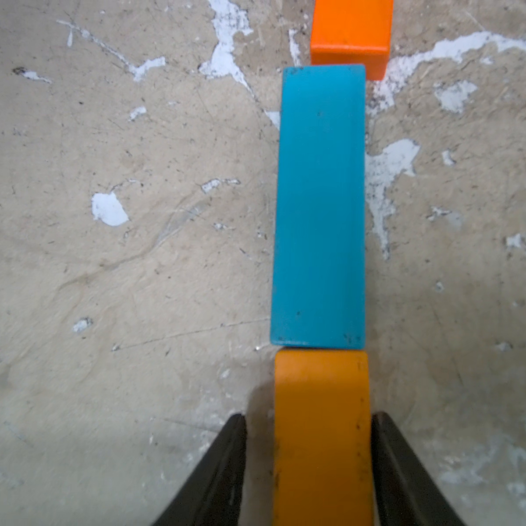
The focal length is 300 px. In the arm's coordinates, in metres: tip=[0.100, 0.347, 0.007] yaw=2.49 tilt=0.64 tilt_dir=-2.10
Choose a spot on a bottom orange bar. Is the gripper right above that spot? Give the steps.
Bottom orange bar: at (322, 432)
Spot straight below the gripper: (307, 431)
Offset right in the picture ~ 0.005 m
Offset up in the picture ~ 0.002 m
Picture right, in the arm's axes = (cos(yaw), sin(yaw)) = (cos(2.49), sin(2.49)) = (-0.795, 0.606)
Picture up, in the arm's axes = (-sin(yaw), cos(yaw)) = (-0.606, -0.795)
Move = offset right * picture right + offset up * picture up = 0.005 * (-0.795, 0.606) + 0.002 * (-0.606, -0.795) = (-0.005, 0.001) m
Goal = tip + move = (0.100, 0.347) + (-0.005, 0.001) = (0.095, 0.348) m
Distance to move = sqrt((-0.005)**2 + 0.001**2) = 0.005 m
Lined up (within 0.02 m)? 0.005 < 0.02, so yes
